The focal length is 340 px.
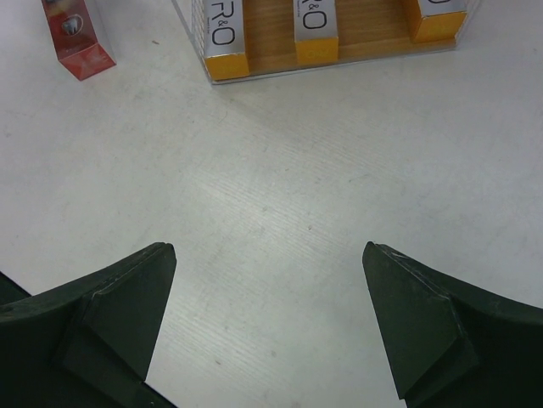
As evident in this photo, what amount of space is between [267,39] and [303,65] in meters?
0.059

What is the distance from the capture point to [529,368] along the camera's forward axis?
0.187 feet

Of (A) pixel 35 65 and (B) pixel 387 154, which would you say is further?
(A) pixel 35 65

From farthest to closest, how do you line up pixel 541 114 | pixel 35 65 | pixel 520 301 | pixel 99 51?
pixel 35 65
pixel 99 51
pixel 541 114
pixel 520 301

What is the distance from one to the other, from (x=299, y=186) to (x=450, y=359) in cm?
29.7

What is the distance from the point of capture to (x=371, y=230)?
13.75 inches

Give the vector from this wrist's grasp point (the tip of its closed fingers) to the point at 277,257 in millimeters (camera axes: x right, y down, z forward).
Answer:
(12, 39, 204)

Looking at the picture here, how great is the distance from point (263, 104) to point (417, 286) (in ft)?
1.126

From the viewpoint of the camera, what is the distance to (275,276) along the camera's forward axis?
349 millimetres

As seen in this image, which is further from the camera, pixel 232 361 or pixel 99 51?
pixel 99 51

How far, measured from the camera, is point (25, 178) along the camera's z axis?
0.418 m

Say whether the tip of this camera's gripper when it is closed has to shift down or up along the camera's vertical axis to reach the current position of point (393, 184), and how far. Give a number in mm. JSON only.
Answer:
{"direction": "up", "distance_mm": 39}

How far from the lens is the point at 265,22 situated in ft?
1.373

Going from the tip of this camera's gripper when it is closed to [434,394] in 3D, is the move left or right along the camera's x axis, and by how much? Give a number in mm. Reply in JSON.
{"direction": "right", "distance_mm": 47}

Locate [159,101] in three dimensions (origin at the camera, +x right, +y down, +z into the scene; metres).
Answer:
(-0.140, -0.129, 0.424)

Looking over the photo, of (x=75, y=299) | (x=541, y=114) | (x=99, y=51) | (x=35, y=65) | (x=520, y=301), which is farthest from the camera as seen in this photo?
(x=35, y=65)

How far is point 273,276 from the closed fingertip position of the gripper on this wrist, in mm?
208

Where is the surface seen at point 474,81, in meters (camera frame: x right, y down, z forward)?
(0.235, -0.139, 0.378)

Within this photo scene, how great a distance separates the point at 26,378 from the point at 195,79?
1.354ft

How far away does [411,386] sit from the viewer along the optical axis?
10.2 centimetres

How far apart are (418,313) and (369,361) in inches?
10.09

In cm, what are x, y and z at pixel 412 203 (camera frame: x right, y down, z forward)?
(15.1, 0.1, 35.1)

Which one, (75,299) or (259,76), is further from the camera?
(259,76)

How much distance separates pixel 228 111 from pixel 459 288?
36.0 centimetres

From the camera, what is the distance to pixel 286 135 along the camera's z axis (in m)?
0.390

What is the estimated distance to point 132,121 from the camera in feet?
1.380

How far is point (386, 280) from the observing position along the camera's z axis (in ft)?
0.405
